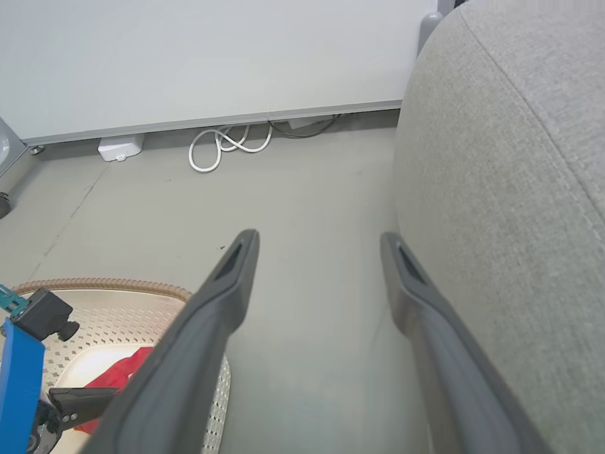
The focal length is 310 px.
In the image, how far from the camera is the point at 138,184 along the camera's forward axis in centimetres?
70.5

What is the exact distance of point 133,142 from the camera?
0.77 metres

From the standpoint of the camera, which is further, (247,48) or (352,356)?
(247,48)

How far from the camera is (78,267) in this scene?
1.903ft

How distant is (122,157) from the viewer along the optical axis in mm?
774

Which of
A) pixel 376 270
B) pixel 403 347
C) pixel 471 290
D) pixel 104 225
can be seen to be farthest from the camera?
pixel 104 225

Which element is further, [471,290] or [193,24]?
[193,24]

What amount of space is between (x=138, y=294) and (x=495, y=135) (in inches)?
14.30

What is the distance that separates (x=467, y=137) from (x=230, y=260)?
6.98 inches

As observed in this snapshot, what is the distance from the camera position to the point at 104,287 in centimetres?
34.8

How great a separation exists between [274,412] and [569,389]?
1.176 feet

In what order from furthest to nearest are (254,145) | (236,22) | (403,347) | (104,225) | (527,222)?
1. (254,145)
2. (104,225)
3. (236,22)
4. (403,347)
5. (527,222)

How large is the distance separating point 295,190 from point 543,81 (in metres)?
0.49

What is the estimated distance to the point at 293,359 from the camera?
424mm

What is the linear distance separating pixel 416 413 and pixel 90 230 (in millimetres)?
661

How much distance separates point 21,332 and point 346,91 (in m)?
0.62

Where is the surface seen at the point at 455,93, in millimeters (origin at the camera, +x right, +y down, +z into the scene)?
(115, -100, 221)

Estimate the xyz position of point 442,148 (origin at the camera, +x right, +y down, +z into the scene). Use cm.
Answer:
(10.6, -5.9, 22.5)

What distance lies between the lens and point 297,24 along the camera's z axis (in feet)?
1.76

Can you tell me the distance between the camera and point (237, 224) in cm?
58.8

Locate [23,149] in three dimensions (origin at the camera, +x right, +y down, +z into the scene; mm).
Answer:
(-680, -190, 761)

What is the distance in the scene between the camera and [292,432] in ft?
1.22

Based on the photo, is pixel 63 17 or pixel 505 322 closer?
pixel 505 322
